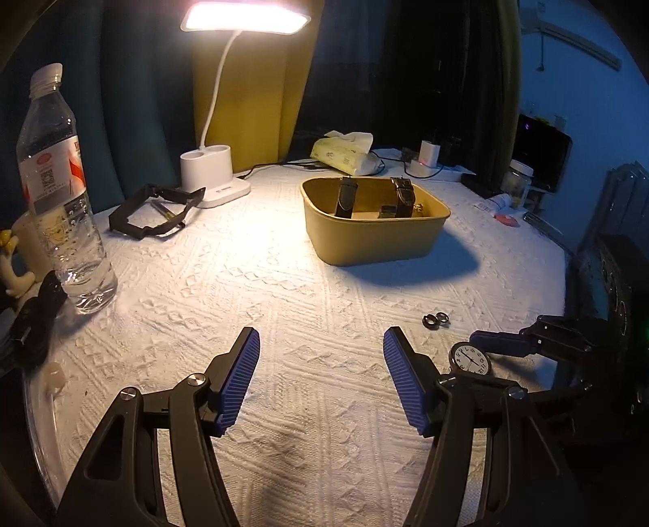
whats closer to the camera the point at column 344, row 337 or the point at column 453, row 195 the point at column 344, row 337
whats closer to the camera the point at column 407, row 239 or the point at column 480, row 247 the point at column 407, row 239
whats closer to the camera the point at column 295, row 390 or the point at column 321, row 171 the point at column 295, row 390
